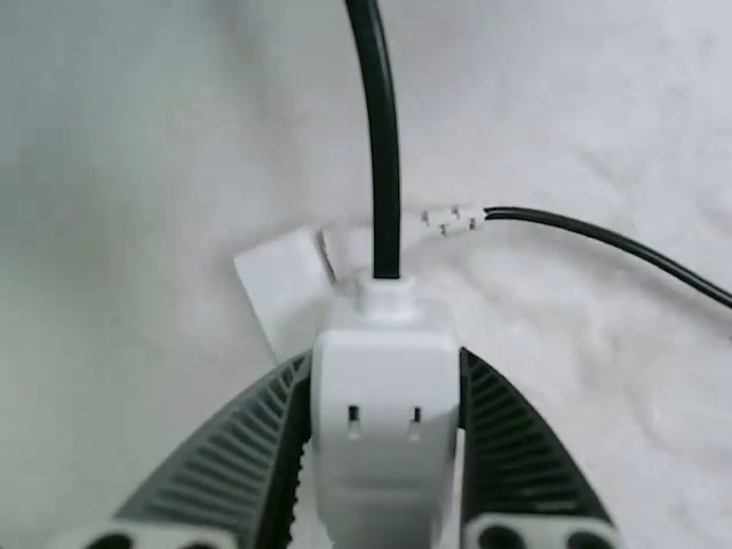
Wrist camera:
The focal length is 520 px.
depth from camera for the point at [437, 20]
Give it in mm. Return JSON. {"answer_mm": 140}
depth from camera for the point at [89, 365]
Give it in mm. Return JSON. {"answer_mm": 165}
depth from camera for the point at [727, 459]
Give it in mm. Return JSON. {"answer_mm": 151}
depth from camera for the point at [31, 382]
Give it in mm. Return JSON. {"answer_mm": 168}
